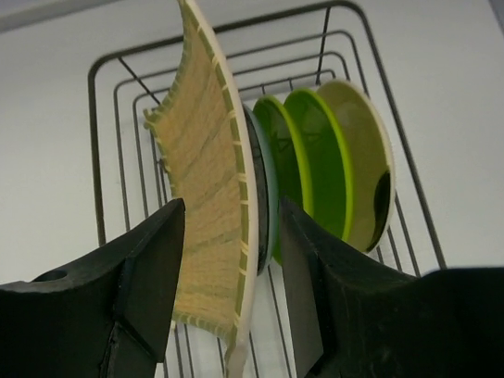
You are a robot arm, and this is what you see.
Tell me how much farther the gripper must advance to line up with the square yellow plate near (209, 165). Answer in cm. 8.0 centimetres ahead.
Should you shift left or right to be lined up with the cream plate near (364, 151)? Going by the photo, right.
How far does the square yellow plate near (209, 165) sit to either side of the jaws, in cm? About 1.8 centimetres to the left.
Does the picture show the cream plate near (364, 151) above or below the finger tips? In the picture, the cream plate near (364, 151) is above the finger tips.
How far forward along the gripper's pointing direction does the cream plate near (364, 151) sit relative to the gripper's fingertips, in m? 0.084 metres from the fingertips.
